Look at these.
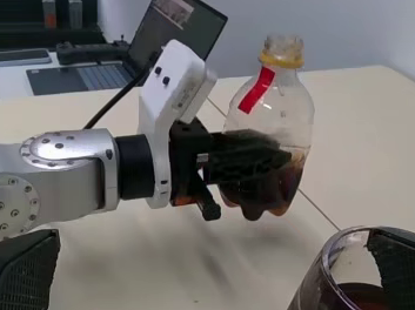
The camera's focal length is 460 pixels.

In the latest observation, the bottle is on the right.
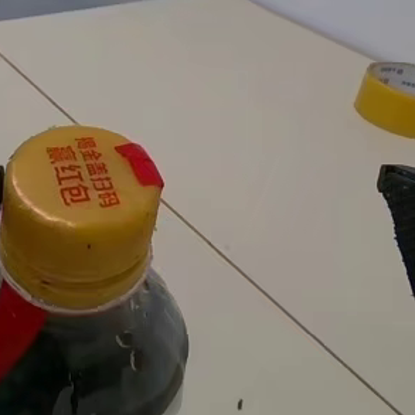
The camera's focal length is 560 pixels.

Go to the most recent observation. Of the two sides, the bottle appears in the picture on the left.
